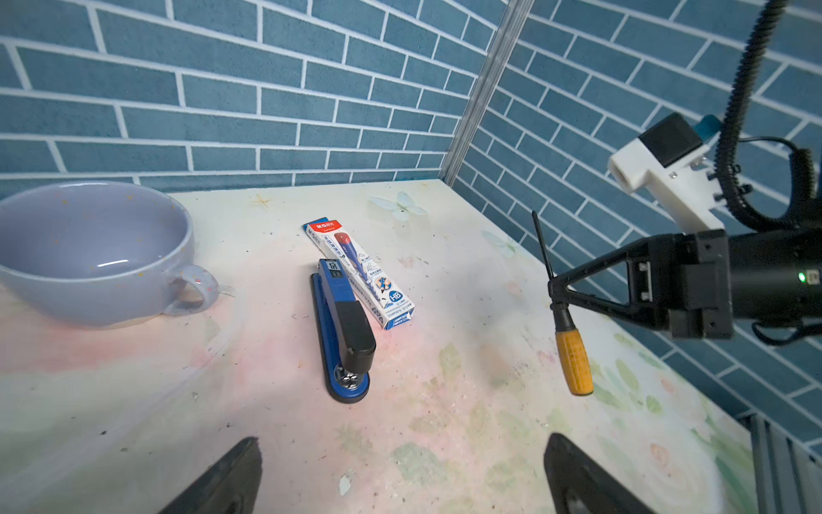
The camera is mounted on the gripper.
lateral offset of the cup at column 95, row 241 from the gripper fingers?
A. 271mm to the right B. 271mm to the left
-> B
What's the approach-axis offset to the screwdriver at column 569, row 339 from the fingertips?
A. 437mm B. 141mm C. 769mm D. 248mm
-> B
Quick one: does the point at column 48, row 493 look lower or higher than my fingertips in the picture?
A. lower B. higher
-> A
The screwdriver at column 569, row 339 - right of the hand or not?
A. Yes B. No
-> A
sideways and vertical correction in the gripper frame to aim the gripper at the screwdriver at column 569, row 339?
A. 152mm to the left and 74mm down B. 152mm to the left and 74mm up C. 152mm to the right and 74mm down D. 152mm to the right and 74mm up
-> C
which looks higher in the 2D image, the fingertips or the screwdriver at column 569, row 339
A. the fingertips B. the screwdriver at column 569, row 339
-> B
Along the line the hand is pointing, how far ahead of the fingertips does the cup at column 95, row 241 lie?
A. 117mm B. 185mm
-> B
